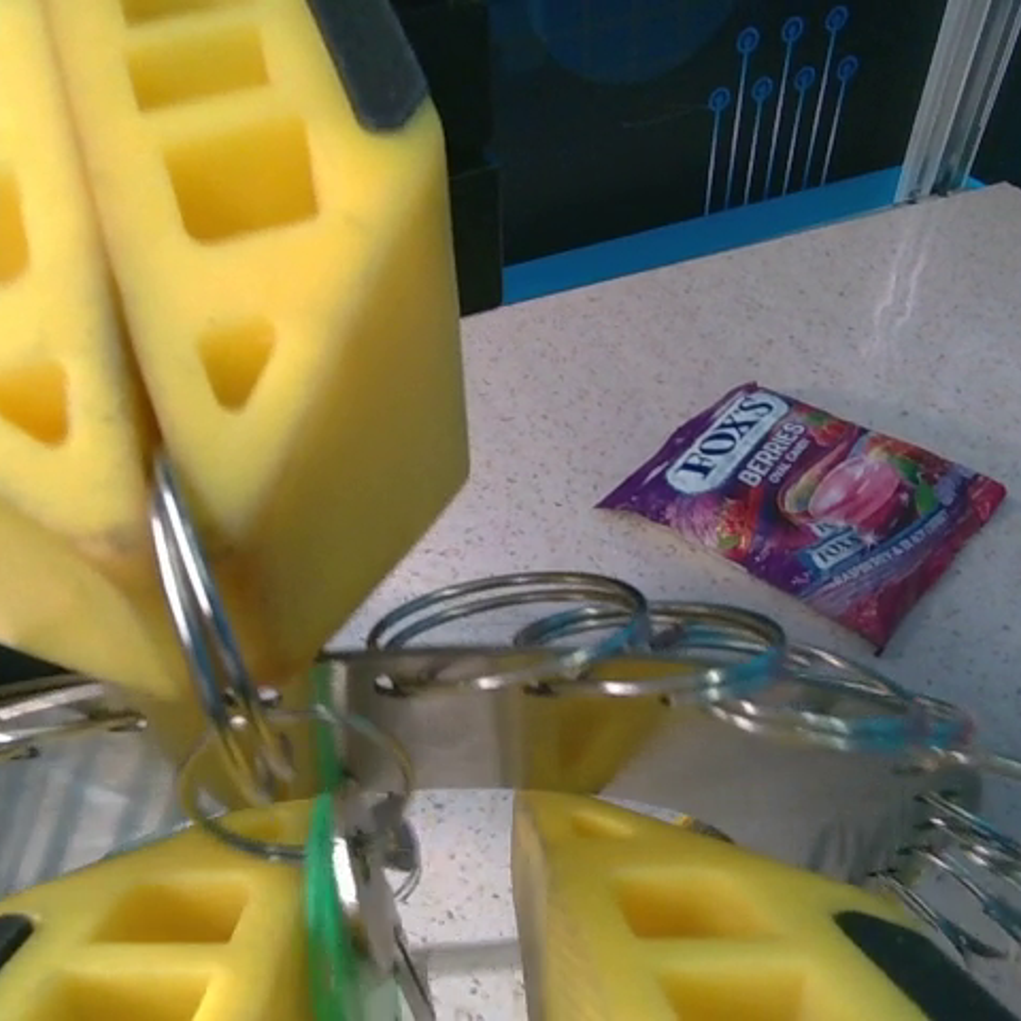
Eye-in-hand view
Judging from the image, the candy packet is about 16.0 centimeters long.
The z-distance from the camera to the candy packet is 42.3 centimeters.
